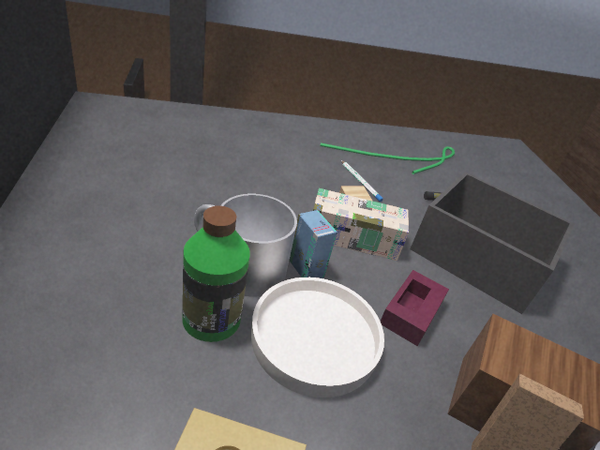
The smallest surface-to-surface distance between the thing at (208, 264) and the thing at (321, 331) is 1.3 cm.
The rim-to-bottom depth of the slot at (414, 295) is 2.2 cm.
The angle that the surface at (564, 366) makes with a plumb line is 90°.
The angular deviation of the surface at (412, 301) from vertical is 90°.
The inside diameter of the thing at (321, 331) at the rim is 13.5 cm.
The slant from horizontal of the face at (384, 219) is 0°.
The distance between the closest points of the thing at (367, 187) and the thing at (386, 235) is 8.3 cm.
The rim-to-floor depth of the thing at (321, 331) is 1.8 cm.
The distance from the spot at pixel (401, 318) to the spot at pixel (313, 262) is 12.1 cm.
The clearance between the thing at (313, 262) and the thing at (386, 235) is 3.5 cm.
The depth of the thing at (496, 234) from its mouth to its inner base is 7.5 cm.
